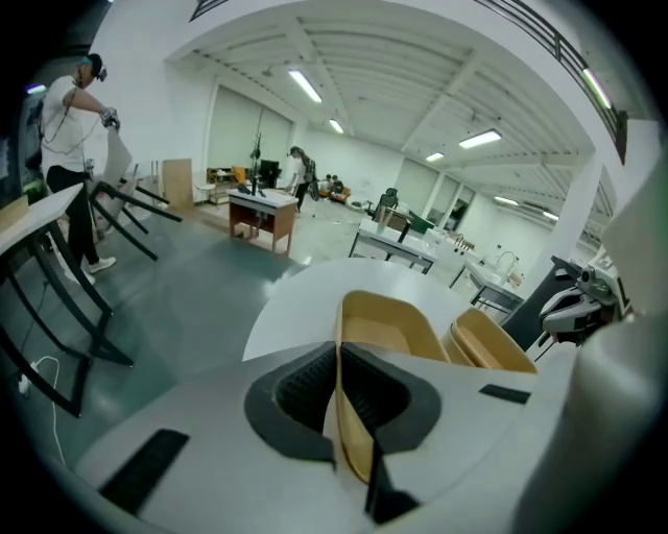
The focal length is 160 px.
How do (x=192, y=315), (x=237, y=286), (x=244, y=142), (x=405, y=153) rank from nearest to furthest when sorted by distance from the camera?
1. (x=192, y=315)
2. (x=237, y=286)
3. (x=244, y=142)
4. (x=405, y=153)

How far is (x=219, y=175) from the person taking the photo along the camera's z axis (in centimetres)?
264.4

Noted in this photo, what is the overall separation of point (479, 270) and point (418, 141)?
4.353m

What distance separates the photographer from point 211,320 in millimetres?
749

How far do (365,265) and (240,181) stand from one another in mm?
4190

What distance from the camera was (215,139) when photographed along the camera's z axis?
7.525 feet

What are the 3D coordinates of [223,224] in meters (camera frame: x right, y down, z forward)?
(-1.515, -0.533, 1.840)

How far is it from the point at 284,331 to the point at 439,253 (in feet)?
13.921

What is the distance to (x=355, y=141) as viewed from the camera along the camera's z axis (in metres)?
4.691

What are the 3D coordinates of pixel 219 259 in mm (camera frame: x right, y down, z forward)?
(-1013, -43, 1194)

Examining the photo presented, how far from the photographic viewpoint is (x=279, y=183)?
15.712 ft

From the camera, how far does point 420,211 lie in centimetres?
533.8

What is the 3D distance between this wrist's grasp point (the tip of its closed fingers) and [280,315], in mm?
107

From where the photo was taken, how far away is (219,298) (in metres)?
0.888

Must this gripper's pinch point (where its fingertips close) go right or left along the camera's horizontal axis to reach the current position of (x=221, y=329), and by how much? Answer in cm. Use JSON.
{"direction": "left", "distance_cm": 64.9}

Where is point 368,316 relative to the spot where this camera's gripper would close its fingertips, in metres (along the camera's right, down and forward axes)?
(0.029, 0.005, 0.059)

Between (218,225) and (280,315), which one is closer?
(280,315)

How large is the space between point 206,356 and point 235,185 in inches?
156.29

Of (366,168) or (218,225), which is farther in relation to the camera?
(366,168)

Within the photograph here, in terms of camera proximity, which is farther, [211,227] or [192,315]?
[211,227]

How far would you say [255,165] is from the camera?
3.533 meters

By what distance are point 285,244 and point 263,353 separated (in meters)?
2.156

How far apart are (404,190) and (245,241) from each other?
18.254 feet

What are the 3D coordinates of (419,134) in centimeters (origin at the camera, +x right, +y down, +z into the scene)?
(210.4, -331.3, 305.3)

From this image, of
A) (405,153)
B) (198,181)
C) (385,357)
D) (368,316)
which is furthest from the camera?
(405,153)

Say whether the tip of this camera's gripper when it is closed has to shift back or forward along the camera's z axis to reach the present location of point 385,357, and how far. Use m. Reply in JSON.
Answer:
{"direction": "back", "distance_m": 0.027}

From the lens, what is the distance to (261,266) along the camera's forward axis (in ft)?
4.239
